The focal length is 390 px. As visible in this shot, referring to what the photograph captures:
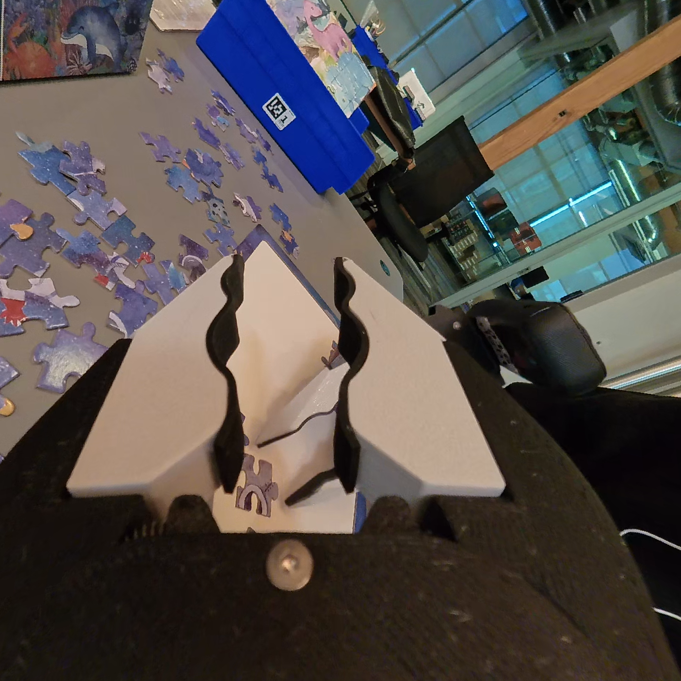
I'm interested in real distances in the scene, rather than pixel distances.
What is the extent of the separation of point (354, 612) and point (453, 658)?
11mm

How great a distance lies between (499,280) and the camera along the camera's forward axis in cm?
405.8

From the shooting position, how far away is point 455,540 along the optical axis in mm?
64

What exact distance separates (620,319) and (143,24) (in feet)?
11.286

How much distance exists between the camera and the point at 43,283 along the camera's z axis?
6.81 inches

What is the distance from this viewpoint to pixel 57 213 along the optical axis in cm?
19.4

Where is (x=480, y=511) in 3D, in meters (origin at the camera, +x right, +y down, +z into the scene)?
(0.021, 0.025, 0.067)

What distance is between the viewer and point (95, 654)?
44mm

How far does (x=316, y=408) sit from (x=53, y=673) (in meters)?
0.205

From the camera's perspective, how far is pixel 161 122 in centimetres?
31.2

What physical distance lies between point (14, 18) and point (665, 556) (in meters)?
0.503

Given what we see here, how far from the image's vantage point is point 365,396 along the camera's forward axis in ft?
0.268

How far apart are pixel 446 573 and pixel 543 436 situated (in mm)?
35

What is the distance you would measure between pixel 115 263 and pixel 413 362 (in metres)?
0.200

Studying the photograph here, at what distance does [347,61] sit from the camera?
2.129 ft

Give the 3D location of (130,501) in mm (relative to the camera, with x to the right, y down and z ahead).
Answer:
(-33, 25, 61)

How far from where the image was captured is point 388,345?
0.311 feet

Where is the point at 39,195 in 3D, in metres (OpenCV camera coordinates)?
(-0.166, -0.080, 0.188)
